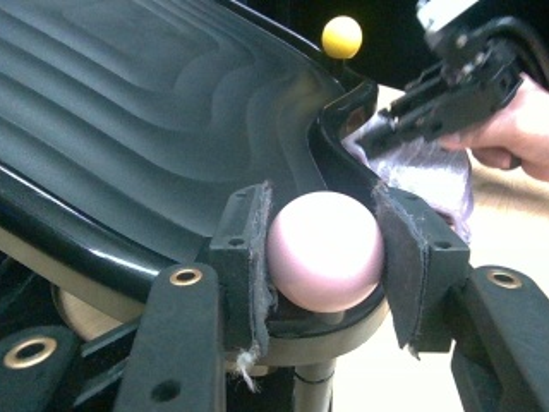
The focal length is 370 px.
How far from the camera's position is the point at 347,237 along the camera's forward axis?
0.092 meters

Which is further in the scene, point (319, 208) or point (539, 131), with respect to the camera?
point (539, 131)

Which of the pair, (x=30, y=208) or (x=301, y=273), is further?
(x=30, y=208)

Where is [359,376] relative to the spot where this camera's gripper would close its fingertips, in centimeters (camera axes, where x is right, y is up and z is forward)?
(3.3, -8.7, 9.1)

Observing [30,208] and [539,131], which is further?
[539,131]

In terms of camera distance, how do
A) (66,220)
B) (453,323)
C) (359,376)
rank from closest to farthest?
(453,323) → (66,220) → (359,376)

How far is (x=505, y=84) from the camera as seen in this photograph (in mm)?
266

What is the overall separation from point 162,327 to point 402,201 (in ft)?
0.206

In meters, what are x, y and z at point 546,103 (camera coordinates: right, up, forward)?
(0.207, 0.078, 0.274)

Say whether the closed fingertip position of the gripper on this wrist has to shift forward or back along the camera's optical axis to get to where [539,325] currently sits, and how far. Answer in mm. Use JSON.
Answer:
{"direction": "back", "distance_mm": 56}

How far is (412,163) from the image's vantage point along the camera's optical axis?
32.6 cm

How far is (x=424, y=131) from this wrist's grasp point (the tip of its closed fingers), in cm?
22.4

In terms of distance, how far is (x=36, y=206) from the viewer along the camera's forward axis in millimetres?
124

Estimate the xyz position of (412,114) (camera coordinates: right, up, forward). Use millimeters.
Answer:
(114, 75, 301)

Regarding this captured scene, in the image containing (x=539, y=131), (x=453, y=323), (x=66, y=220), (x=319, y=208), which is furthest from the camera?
(x=539, y=131)

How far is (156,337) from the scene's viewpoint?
58 millimetres

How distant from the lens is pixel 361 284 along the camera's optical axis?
0.292 feet

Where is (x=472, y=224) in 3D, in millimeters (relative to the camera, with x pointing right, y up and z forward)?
(171, -16, 314)

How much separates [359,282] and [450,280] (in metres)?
0.022

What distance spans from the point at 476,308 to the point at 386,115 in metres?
0.299

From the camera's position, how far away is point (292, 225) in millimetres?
93

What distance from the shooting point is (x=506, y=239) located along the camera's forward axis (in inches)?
11.72

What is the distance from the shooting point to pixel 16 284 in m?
0.239

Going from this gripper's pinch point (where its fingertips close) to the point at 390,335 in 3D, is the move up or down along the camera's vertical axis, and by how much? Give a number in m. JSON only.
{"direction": "down", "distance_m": 0.072}

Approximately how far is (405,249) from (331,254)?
17mm

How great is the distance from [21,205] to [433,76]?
0.316m

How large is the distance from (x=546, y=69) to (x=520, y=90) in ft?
0.094
